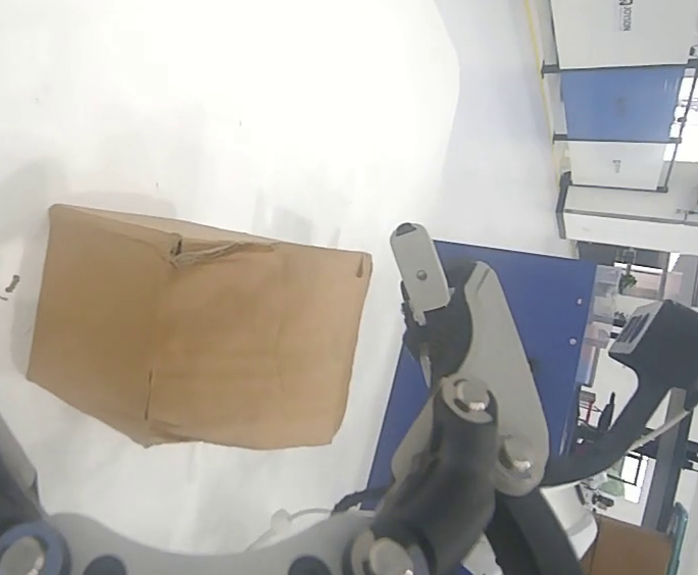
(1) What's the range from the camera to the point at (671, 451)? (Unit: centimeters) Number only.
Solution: 179.8
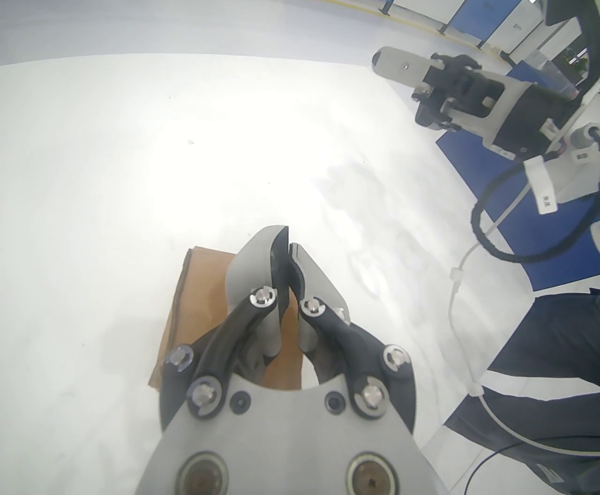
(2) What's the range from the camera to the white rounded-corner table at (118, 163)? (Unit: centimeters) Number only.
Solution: 23.1
